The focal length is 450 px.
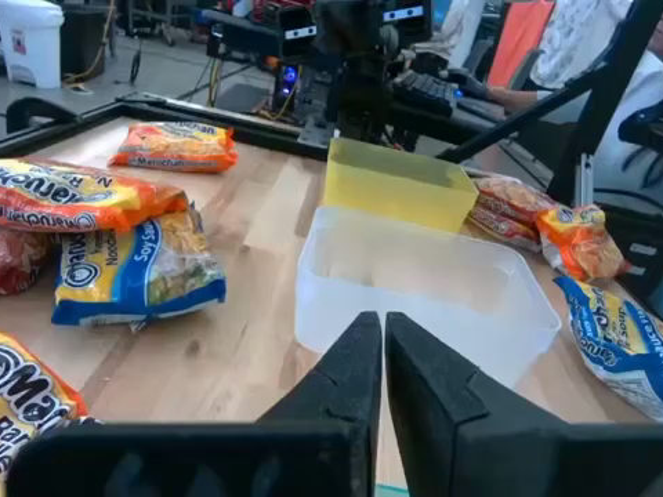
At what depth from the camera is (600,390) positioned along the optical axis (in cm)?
35.0

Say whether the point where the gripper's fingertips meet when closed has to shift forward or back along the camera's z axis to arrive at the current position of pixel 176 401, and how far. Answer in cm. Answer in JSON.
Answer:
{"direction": "forward", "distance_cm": 15.5}

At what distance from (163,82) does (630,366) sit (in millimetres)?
4776

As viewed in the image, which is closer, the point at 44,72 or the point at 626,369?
the point at 626,369

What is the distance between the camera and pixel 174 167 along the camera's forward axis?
56.1cm

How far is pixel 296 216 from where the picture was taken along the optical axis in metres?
0.518

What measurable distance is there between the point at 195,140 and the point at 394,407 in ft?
1.852

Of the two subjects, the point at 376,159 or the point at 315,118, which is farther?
the point at 315,118

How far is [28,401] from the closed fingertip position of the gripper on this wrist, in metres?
0.163

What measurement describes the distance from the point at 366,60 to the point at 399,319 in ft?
1.983

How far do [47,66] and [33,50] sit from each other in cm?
14.0

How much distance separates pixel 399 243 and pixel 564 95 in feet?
1.476

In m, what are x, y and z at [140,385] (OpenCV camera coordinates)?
(-0.114, 0.082, 0.268)

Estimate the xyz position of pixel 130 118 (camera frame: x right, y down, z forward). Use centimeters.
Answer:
(-31.6, -20.5, 71.0)

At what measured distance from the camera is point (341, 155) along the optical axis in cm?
61.0

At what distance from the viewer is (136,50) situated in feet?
16.851

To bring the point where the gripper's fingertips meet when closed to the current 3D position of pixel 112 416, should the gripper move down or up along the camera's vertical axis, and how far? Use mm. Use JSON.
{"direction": "down", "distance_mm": 72}

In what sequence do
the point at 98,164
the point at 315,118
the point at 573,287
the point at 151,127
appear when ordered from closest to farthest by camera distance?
the point at 573,287 → the point at 98,164 → the point at 151,127 → the point at 315,118

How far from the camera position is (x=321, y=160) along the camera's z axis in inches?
28.92

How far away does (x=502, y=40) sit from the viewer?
16.368 feet

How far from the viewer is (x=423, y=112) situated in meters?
1.072

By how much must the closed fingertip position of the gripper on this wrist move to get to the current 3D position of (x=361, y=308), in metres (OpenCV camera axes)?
(0.007, 0.020, 0.191)

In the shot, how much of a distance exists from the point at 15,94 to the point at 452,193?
396.9 centimetres

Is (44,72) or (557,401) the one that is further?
(44,72)

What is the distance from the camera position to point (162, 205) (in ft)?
1.172

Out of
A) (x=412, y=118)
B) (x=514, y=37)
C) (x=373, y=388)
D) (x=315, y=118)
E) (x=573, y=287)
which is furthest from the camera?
(x=514, y=37)

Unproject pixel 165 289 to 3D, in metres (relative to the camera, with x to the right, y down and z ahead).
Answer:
(-0.114, 0.028, 0.310)
